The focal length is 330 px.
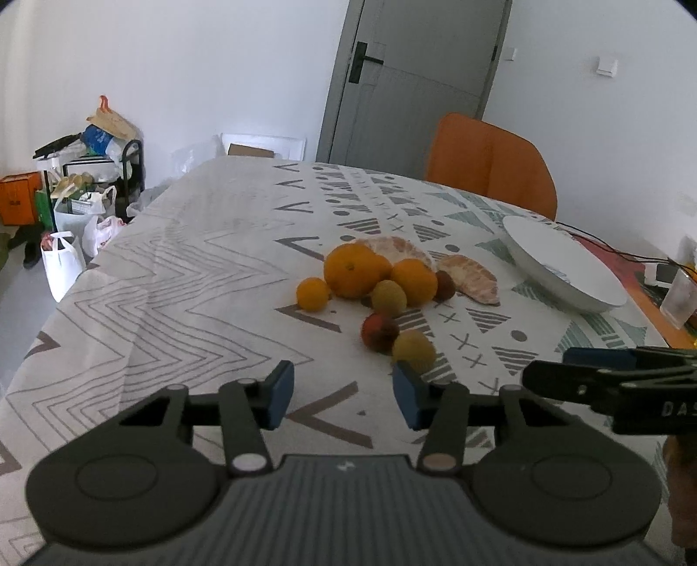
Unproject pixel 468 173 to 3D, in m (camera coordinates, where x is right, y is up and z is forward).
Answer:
(0.340, 0.326, 0.808)

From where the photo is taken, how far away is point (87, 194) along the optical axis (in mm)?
1165

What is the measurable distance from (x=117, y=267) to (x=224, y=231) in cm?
10.7

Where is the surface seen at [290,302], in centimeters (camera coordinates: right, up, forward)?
(-4.0, -0.8, 22.9)

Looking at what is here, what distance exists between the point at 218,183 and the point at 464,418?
40.7cm

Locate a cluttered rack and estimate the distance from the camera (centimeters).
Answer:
(87, 183), 122.7 centimeters

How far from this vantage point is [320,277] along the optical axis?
0.861 ft

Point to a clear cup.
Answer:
(680, 301)

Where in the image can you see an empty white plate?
(562, 266)

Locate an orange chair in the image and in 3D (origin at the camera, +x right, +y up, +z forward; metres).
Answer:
[488, 161], at (0.420, 0.381, 0.835)

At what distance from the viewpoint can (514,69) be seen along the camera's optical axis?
125.0cm

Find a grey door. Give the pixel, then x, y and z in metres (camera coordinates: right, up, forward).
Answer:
(414, 83), at (0.368, 1.115, 1.453)

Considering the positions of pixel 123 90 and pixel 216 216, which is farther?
pixel 123 90

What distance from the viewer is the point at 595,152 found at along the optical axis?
0.869 m

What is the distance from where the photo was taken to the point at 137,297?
0.643 feet

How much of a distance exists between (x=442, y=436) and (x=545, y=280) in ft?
1.002

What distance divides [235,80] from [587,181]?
5.498ft

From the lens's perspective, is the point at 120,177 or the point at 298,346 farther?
the point at 120,177

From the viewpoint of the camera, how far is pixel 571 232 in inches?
25.19

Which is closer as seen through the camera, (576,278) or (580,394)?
(580,394)

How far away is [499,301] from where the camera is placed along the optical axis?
0.963ft

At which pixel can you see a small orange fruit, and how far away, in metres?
(312, 294), 0.221 metres

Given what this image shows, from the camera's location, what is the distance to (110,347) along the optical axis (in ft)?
0.518
